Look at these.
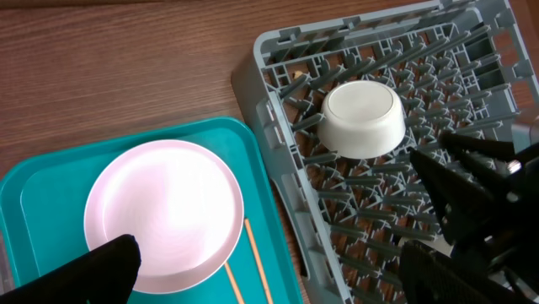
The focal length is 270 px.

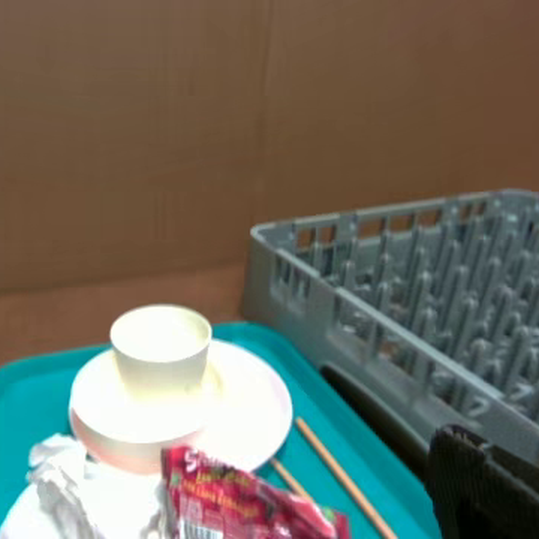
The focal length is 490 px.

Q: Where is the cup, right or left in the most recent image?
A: left
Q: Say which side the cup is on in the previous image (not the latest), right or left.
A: right
